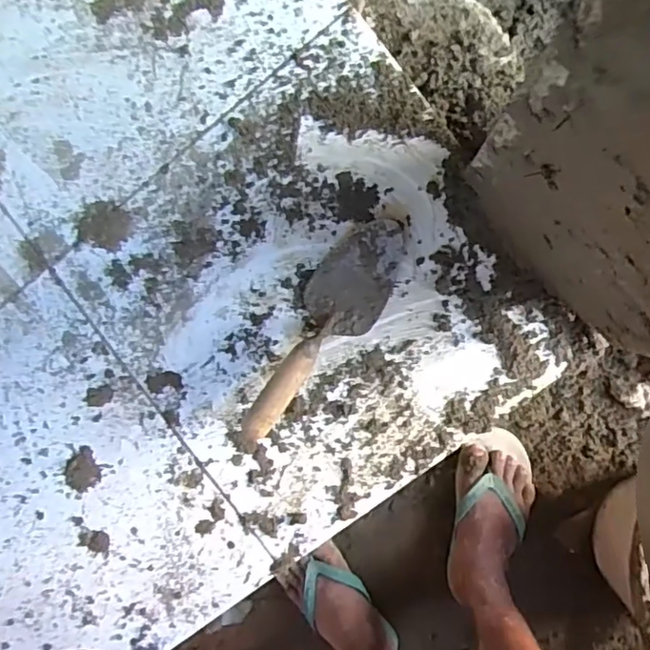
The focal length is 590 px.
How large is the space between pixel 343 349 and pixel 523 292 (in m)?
0.223

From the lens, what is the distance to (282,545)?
0.760 meters

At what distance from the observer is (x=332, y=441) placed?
2.421 feet

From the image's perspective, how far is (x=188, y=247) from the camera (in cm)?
73.6

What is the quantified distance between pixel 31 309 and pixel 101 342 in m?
0.103

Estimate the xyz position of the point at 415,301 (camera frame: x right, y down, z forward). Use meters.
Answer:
(0.109, -0.028, 0.712)

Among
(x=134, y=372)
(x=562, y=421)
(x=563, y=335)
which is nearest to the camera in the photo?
(x=563, y=335)

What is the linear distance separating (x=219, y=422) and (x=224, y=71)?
43.6 cm

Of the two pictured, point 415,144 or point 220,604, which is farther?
point 220,604

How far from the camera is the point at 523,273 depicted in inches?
26.78

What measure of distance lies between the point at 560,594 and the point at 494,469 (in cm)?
23.5

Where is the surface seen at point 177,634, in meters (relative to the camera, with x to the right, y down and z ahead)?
(-0.199, 0.418, 0.793)

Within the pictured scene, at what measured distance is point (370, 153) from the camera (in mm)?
701

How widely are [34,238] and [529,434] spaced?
75.0 centimetres

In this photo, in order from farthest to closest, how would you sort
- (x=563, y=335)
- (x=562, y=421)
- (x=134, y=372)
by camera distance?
(x=562, y=421), (x=134, y=372), (x=563, y=335)

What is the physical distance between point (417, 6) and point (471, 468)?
24.84 inches

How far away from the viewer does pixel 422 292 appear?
0.709 metres

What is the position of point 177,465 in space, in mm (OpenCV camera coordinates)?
(-192, 184, 767)

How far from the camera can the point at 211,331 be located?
2.441ft

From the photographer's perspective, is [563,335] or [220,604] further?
[220,604]

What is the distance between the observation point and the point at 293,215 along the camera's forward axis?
721mm

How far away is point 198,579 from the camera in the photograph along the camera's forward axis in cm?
78.1

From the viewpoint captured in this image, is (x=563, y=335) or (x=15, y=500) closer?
(x=563, y=335)
